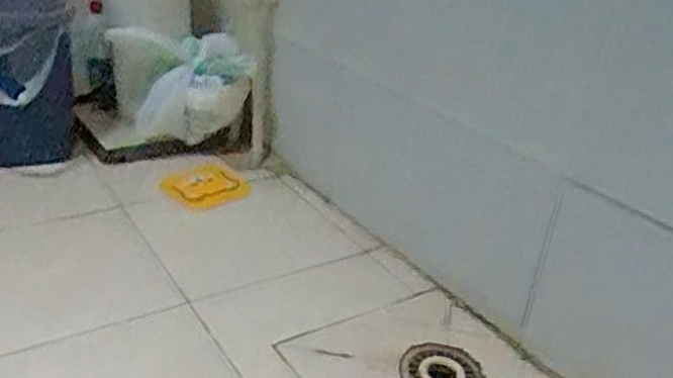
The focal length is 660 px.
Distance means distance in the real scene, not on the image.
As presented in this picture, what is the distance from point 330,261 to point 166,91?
468mm

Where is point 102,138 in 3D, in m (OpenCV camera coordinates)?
(-0.439, -0.094, 1.242)

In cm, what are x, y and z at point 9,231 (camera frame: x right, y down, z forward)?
(-48.7, 6.4, 98.5)

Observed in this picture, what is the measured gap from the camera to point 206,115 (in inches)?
47.59

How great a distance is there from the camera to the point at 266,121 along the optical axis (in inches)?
48.60

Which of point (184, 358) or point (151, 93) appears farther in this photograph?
point (151, 93)

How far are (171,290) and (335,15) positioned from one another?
17.87 inches

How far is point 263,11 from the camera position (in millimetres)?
1161

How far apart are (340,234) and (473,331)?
0.285 meters

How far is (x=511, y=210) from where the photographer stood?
35.00 inches

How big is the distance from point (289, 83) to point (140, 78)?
0.917 ft

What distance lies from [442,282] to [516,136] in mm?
317

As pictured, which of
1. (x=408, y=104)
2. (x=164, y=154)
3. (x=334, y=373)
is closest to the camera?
(x=334, y=373)

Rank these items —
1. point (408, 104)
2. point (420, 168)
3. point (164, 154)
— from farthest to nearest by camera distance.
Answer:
point (164, 154) → point (420, 168) → point (408, 104)

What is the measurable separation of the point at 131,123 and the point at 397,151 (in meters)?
0.514

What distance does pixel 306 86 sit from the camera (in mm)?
1183

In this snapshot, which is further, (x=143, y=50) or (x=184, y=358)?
(x=143, y=50)

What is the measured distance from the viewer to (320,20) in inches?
40.56

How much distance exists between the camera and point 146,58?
1.233 m

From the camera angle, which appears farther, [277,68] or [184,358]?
[277,68]

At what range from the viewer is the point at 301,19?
3.649ft

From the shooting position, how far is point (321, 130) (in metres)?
1.228

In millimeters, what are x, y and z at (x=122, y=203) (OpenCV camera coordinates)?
(-344, 24, 1065)
